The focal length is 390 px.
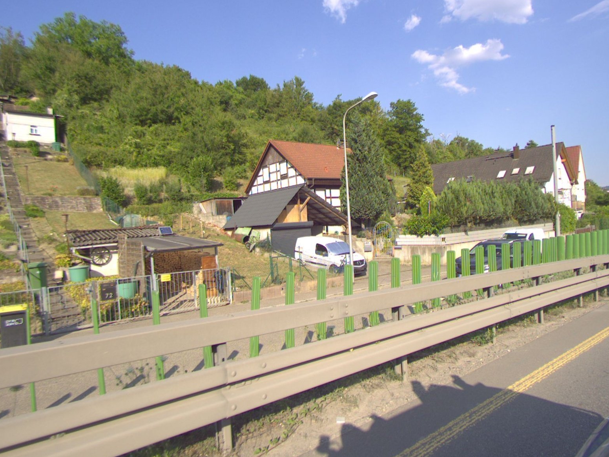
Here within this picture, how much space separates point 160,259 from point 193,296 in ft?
6.90

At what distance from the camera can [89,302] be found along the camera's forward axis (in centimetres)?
1216

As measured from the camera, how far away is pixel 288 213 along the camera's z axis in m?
23.2

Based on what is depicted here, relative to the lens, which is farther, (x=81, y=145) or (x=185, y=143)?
(x=185, y=143)

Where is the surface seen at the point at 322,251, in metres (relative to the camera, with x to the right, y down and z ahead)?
(0.86, 1.04, 18.57)

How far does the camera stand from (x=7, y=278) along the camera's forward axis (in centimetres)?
1421

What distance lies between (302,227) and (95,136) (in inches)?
1215

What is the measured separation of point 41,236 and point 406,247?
65.5ft

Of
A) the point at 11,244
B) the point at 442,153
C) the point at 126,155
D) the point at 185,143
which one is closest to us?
the point at 11,244

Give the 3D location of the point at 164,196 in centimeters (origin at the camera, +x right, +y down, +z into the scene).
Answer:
(-1182, -256, 3301)

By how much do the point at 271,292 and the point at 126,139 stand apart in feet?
115

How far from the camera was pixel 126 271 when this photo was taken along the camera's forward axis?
46.4 feet

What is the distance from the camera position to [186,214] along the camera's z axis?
31023 mm

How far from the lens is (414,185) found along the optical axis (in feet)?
130

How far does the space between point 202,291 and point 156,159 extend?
107 feet

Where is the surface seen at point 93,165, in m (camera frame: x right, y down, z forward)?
(-20.14, -5.81, 37.26)

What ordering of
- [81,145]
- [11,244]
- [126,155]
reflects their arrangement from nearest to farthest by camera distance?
[11,244]
[81,145]
[126,155]

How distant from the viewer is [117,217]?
25.6 metres

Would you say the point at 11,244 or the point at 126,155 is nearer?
the point at 11,244

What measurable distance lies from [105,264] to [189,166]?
25.6 meters

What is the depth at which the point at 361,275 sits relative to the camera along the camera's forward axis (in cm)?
1901

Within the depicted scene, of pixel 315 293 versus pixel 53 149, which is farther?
pixel 53 149

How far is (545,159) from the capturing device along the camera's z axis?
4402 cm
